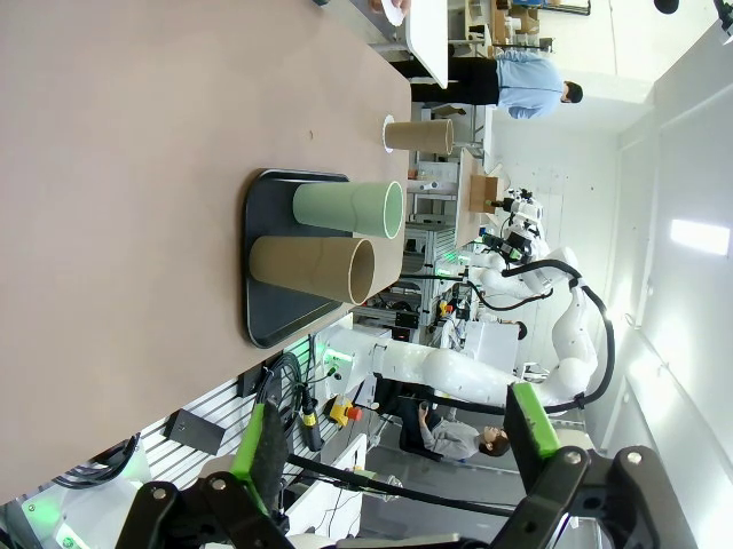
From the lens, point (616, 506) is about 8.6 cm away.
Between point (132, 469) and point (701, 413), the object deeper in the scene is point (701, 413).
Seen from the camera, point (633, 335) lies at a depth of 372.2 cm.
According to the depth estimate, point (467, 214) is 259.4 cm from the camera.
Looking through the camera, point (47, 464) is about 27.9 cm away.
